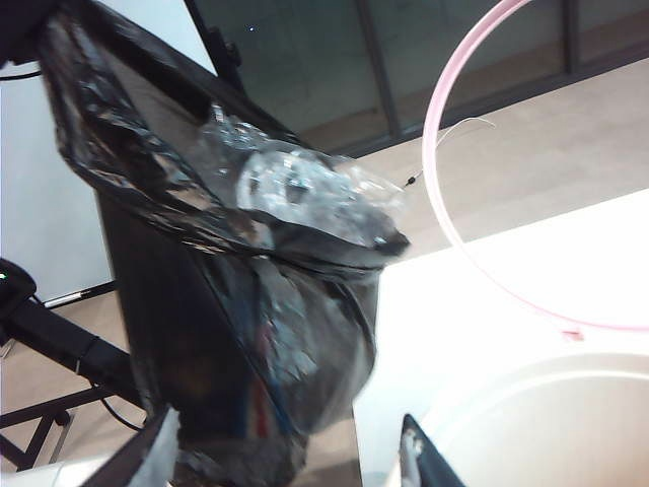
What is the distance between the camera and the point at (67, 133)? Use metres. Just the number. 0.29
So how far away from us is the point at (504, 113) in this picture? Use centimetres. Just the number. 266
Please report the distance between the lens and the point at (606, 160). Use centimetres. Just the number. 202
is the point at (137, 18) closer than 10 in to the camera no
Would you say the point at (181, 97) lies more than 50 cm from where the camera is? no
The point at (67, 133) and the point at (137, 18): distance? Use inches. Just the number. 25
